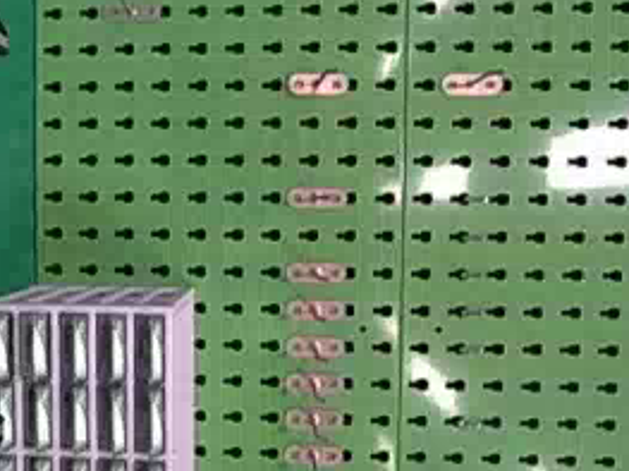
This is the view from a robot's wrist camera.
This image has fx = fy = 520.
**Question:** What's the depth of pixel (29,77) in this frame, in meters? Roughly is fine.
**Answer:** 0.64 meters from the camera.

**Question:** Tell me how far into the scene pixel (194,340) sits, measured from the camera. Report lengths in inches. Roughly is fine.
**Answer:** Close to 27 inches.

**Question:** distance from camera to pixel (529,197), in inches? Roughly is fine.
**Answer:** Its depth is about 29 inches.

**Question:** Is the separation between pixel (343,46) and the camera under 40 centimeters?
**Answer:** Nope

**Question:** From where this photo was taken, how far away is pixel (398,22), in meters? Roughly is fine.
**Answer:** Roughly 0.70 meters.

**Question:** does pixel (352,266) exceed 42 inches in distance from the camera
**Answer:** Nope

